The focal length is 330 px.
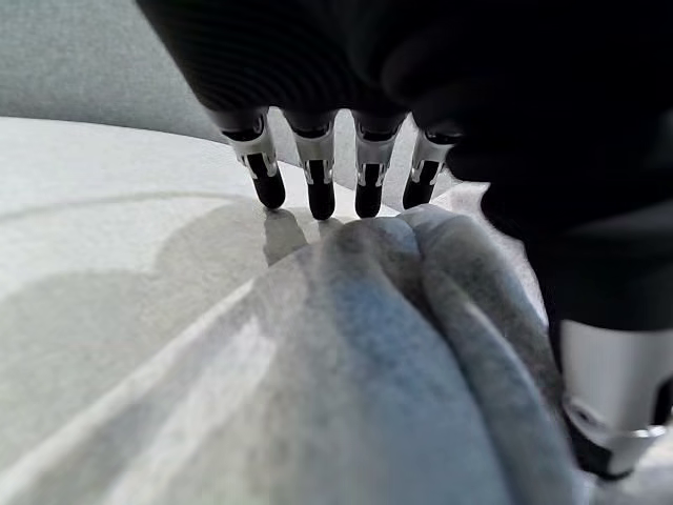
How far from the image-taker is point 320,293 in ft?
0.33

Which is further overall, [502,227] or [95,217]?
[95,217]

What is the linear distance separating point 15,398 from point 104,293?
0.03 meters

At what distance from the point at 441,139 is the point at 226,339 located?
0.337ft

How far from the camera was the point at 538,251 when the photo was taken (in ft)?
0.20

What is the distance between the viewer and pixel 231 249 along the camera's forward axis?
13.3 cm

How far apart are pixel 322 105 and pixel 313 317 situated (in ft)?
0.18

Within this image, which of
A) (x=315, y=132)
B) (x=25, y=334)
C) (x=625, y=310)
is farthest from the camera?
(x=315, y=132)

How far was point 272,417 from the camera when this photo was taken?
7.3 cm

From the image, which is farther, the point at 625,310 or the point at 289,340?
the point at 289,340

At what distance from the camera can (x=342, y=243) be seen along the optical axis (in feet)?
0.41

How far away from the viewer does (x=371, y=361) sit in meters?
0.08

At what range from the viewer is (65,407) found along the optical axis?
72 millimetres

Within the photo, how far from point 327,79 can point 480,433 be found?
0.08m

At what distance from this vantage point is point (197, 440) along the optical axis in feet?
0.23

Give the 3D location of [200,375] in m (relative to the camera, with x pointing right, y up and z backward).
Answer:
(-0.037, -0.026, -0.084)

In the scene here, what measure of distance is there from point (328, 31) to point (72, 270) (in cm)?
9.8

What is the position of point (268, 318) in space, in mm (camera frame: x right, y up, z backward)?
(-22, -14, -98)

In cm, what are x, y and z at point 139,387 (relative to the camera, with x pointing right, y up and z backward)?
(-4.9, -2.8, -7.9)

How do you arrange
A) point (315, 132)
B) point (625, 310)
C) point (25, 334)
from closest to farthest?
point (625, 310) → point (25, 334) → point (315, 132)

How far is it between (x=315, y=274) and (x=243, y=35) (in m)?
0.07

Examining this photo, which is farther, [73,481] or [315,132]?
[315,132]

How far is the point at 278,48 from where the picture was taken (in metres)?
0.06
